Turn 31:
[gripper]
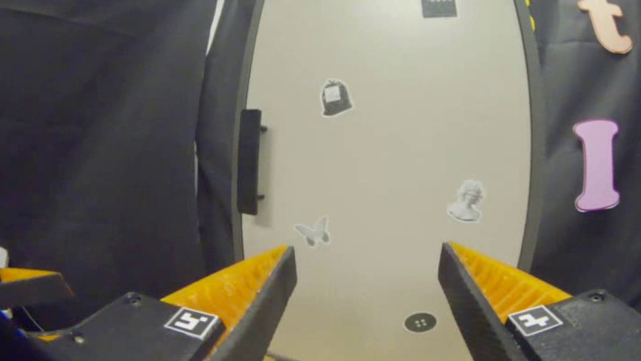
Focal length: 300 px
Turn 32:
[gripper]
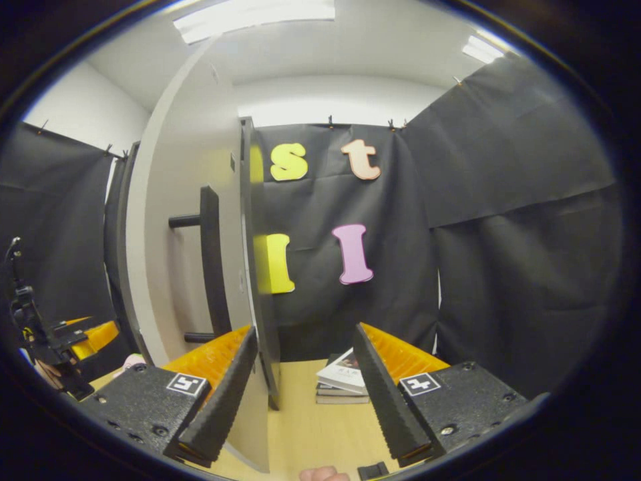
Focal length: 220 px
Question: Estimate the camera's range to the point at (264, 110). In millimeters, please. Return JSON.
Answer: {"result_mm": 1077}

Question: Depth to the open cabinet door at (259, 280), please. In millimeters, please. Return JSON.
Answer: {"result_mm": 471}

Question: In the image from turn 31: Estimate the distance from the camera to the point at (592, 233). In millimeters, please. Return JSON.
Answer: {"result_mm": 563}

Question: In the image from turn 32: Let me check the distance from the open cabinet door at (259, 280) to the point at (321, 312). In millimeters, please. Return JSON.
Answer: {"result_mm": 537}

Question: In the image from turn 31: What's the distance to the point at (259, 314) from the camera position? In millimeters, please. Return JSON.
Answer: {"result_mm": 100}

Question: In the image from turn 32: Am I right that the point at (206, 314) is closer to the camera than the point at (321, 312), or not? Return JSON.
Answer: {"result": true}

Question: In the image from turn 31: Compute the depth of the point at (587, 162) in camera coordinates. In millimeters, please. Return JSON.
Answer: {"result_mm": 560}

